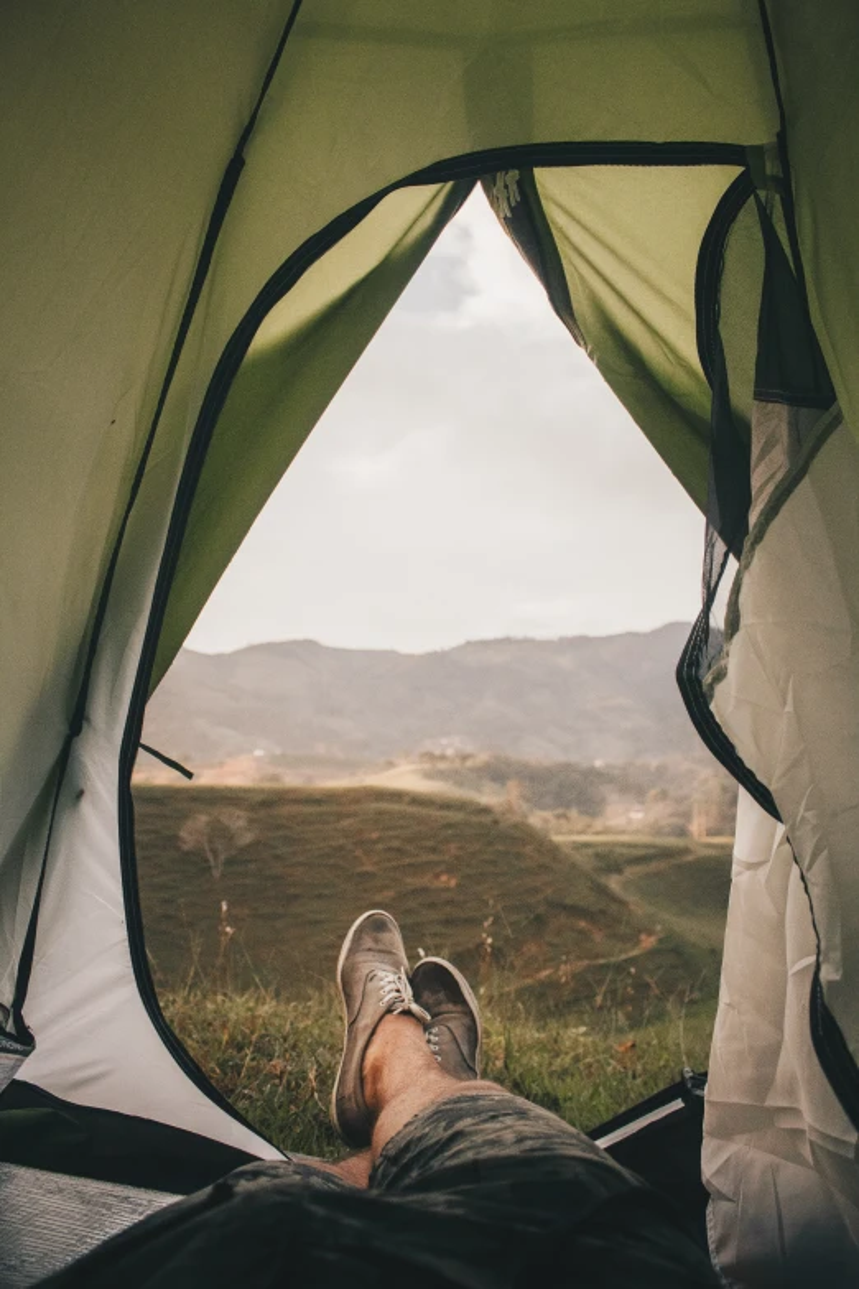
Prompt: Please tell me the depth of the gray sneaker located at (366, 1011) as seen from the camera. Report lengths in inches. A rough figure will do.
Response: Approximately 50 in.

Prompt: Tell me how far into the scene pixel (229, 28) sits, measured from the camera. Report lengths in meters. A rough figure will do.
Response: 1.04 m from the camera.

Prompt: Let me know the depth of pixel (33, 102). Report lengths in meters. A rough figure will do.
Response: 0.98 m, roughly.

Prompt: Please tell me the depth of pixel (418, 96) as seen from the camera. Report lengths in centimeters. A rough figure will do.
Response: It's about 106 cm away.

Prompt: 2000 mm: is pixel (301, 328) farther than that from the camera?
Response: No.

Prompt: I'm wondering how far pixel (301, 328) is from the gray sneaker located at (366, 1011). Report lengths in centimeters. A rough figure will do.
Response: Approximately 75 cm.

